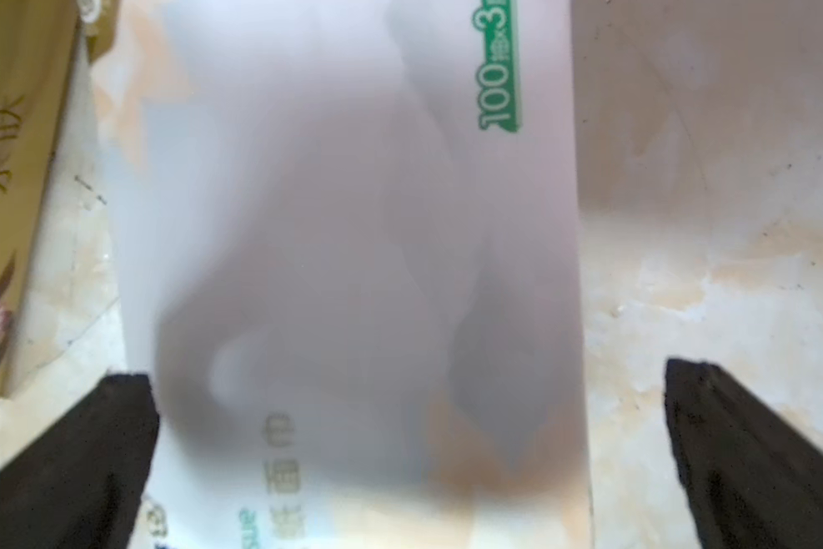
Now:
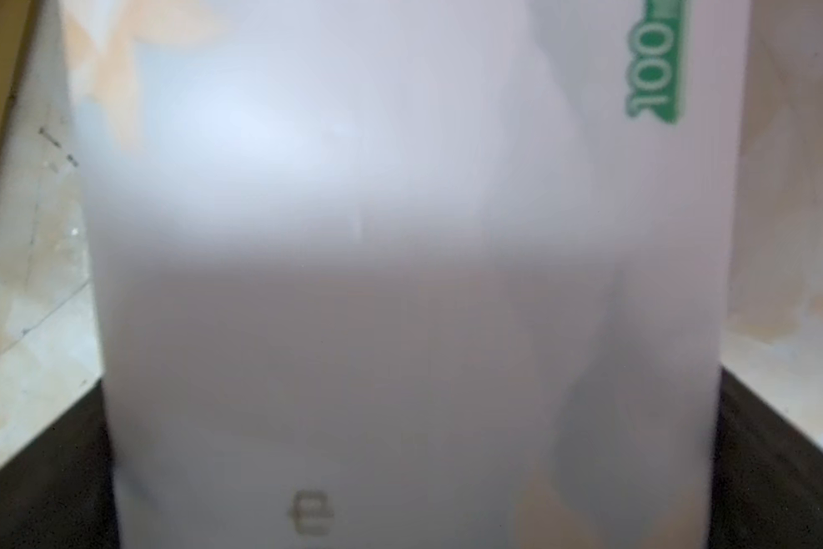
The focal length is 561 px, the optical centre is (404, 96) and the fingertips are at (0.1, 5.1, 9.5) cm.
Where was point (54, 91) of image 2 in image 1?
[85, 145]
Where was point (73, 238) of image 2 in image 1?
[105, 262]
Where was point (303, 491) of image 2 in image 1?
[272, 413]
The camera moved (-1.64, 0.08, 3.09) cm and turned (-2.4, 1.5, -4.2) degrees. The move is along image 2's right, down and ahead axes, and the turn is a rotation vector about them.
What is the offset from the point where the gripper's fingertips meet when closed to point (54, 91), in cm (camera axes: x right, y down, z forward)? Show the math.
In image 1: (85, 145)
Lens distortion: small
With the camera's turn undone = (85, 145) rotated by (2.4, -1.5, 4.2) degrees = (64, 98)
Shift in x = 64 − 54 = 10 px
Pixels from centre = 64 − 404 = -340 px
Depth = (focal length × move right − pixels from centre × move ahead) / shift = (561 × (-1.64) − (-340) × 3.09) / 10 = (-920.04 − (-1050.6)) / 10 = 130.56 / 10 = 13.1 cm
Right of the camera = (x − centre x) × depth / focal length = (54 − 404) × 13.1 / 561 = -8.2 cm
Down from the camera = (y − centre y) × depth / focal length = (91 − 96) × 13.1 / 561 = -0.1 cm
From the fingertips = (right, down, depth) − fingertips = (-8.2, -0.1, 13.1) − (0.1, 5.1, 9.5) = (-8.3, -5.2, 3.6) cm
Between the fingers? no
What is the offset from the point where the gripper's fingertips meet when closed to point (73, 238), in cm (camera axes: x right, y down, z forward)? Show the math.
In image 1: (105, 262)
Lens distortion: small, but non-square pixels can throw off triangulation
Estimated depth ≈ 12.9 cm
Right of the camera ≈ -7.6 cm
Down from the camera ≈ 3.0 cm
From the fingertips = (right, down, depth) − fingertips = (-7.6, 3.0, 12.9) − (0.1, 5.1, 9.5) = (-7.7, -2.1, 3.4) cm
Between the fingers? no
